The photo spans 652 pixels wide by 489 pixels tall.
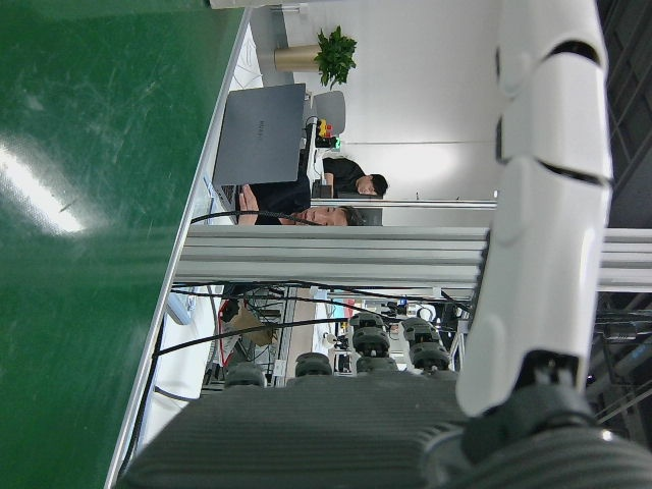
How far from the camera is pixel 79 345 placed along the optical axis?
24.1 centimetres

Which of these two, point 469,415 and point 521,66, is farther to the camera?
point 521,66

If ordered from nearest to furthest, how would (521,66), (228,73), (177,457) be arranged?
(177,457) → (521,66) → (228,73)

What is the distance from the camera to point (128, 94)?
0.288 metres

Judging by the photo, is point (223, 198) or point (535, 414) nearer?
point (535, 414)

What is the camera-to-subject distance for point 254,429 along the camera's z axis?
0.506ft

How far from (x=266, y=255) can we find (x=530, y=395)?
38.5 centimetres

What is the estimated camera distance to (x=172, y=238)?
1.160 feet

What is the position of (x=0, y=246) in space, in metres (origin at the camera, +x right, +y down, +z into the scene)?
(-0.133, -0.001, 0.192)

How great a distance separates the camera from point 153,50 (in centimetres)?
31.8

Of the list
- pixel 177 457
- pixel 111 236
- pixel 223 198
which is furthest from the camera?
pixel 223 198

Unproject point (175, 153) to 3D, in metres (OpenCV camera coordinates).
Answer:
(-0.114, -0.071, 0.356)

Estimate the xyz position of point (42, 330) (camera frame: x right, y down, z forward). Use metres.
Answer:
(-0.130, 0.038, 0.215)

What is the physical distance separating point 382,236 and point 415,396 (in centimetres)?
34.2

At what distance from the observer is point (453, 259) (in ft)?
1.607

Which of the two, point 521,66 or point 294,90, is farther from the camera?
point 294,90

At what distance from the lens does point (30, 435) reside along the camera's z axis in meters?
0.207

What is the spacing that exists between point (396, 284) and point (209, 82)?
272mm

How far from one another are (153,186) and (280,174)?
867 mm

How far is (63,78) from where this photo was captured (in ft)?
0.751

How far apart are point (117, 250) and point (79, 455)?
11.2 cm

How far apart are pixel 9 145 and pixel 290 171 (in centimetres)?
99.1

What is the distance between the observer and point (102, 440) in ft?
0.860
